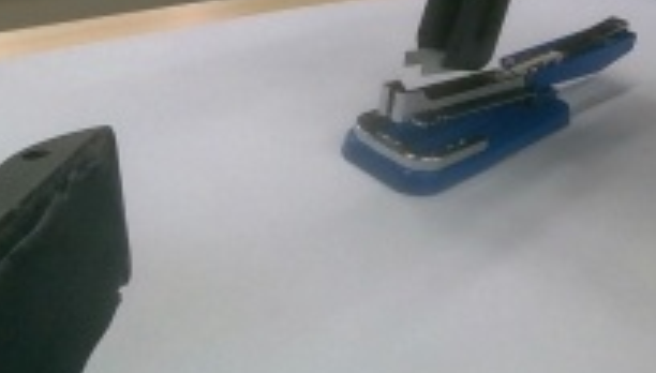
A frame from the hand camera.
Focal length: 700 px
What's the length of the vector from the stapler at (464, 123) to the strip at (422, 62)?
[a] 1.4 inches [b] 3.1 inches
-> [a] 1.4 inches
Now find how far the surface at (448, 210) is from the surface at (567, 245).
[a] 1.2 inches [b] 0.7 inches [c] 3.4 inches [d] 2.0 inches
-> [d] 2.0 inches
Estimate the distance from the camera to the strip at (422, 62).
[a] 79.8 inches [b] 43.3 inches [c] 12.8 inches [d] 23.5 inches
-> [c] 12.8 inches
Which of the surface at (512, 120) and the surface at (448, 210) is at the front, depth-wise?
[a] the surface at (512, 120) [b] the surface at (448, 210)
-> [b] the surface at (448, 210)
